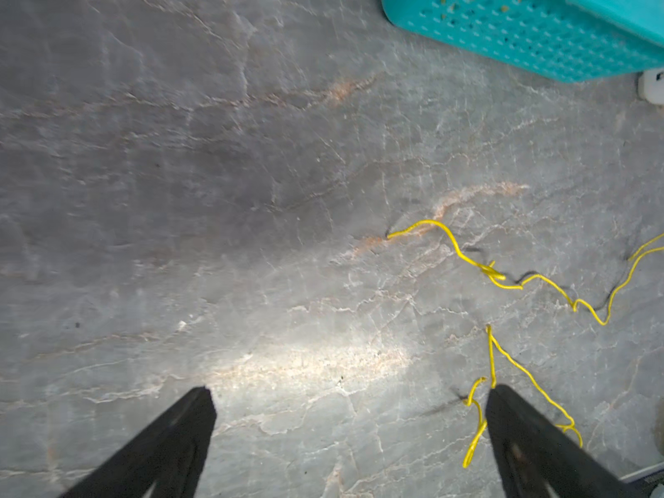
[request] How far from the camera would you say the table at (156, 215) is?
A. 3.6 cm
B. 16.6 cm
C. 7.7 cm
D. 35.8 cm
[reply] B
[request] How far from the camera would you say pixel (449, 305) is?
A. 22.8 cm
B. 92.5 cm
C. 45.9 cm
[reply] A
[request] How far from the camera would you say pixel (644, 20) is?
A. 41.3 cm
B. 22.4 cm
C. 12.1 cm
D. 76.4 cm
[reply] C
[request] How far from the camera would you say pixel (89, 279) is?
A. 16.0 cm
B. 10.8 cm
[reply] A
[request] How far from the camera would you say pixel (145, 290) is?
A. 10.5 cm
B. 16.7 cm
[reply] B
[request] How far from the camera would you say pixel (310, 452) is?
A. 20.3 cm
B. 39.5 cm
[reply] A
